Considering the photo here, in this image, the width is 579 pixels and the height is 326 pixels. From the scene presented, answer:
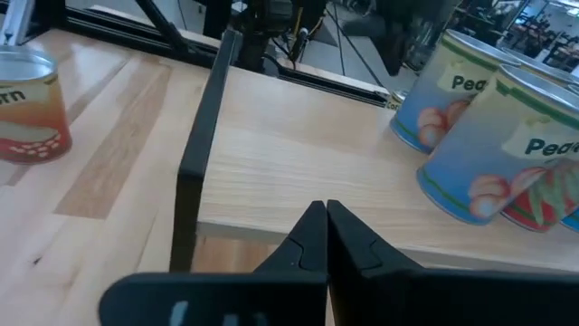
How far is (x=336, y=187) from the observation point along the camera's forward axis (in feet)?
0.645

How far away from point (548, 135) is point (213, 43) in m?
0.667

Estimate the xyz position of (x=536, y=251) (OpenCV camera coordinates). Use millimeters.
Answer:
(185, 66, 218)

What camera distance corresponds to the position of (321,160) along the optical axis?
0.216 meters

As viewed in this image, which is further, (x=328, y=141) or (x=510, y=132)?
(x=328, y=141)

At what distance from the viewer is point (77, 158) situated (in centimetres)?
32.9

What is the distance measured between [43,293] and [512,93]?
361mm

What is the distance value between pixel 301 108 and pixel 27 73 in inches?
10.03

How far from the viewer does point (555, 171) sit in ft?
0.701

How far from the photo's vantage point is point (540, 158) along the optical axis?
18.2cm

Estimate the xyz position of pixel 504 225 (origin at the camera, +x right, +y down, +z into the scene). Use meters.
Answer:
(0.169, 0.049, 0.230)

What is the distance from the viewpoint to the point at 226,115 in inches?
8.65

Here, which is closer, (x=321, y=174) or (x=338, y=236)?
(x=338, y=236)

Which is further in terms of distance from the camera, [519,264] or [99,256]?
[99,256]

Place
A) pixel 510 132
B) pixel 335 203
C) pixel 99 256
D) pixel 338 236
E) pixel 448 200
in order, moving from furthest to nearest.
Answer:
pixel 99 256, pixel 448 200, pixel 510 132, pixel 335 203, pixel 338 236

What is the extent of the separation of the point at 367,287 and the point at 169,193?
319 mm

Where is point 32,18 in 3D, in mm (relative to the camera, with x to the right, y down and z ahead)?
(-439, -245, 491)

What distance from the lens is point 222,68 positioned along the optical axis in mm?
208

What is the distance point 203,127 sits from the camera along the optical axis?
0.495 feet

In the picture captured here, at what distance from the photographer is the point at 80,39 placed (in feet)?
1.737

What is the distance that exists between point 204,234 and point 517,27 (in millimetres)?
4900

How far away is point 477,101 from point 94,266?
0.331 metres

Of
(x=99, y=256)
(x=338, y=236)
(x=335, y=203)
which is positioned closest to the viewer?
(x=338, y=236)
